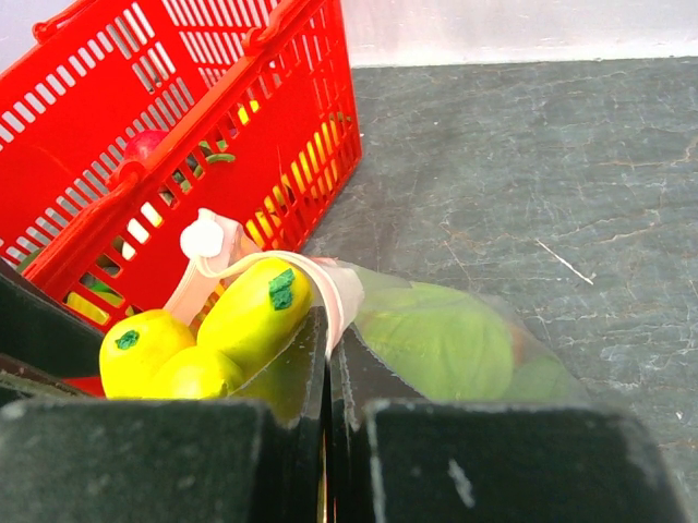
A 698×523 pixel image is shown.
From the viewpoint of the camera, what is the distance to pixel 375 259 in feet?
1.657

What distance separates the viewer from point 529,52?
2.081ft

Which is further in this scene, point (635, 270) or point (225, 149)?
point (635, 270)

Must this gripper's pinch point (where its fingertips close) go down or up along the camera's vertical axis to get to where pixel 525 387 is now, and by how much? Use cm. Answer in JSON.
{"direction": "down", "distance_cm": 8.1}

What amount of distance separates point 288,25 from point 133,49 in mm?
307

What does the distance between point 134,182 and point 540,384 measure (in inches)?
13.02

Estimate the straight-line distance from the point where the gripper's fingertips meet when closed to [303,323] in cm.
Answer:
2.0

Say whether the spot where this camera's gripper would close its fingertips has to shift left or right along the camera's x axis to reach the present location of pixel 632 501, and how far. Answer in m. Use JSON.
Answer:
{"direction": "right", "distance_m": 0.024}

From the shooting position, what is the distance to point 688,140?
49.0 centimetres

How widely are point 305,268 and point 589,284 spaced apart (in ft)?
1.188

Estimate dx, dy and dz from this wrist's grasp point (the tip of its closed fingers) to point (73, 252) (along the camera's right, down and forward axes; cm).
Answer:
(-15.6, -2.3, 12.3)

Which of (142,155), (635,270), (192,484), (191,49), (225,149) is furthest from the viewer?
(191,49)

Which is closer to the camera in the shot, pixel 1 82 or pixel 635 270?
pixel 635 270

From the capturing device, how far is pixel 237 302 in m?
0.140

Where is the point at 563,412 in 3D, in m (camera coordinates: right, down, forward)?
(0.015, 0.011, 0.034)

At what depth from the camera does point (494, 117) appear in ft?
1.914

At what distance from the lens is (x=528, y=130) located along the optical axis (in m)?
0.557

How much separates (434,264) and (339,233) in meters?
0.118

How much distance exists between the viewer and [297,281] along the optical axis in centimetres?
14.1

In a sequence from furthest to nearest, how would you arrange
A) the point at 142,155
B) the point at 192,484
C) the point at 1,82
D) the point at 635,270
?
the point at 142,155 > the point at 1,82 > the point at 635,270 > the point at 192,484

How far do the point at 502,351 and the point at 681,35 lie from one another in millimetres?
464

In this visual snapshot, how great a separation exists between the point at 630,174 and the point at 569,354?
21.3 centimetres

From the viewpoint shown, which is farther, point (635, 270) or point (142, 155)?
point (142, 155)

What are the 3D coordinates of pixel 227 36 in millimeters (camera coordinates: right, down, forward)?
(-146, -270, 559)

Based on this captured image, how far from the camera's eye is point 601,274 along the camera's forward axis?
1.411 ft

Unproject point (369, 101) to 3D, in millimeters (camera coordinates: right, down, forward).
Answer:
(28, -226, 668)

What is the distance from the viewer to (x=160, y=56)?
1.977ft
